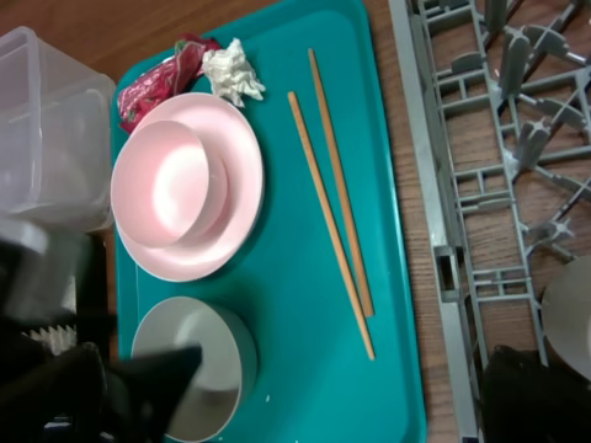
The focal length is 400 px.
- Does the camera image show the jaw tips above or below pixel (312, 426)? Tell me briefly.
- The jaw tips appear above pixel (312, 426) in the camera image.
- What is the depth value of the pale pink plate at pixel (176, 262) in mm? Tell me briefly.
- Depth: 397 millimetres.
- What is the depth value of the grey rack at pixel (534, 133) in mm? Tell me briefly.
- Depth: 201 millimetres.
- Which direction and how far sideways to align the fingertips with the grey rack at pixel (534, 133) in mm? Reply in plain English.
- 123 millimetres to the right to line up with the grey rack at pixel (534, 133).
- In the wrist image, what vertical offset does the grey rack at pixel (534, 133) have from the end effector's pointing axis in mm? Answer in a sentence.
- I'd say 27 millimetres up.
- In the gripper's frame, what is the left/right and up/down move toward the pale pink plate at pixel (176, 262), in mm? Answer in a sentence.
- Aligning the claw with the pale pink plate at pixel (176, 262) in the gripper frame takes 117 millimetres to the left and 133 millimetres down.
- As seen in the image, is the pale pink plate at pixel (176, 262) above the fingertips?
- Yes.
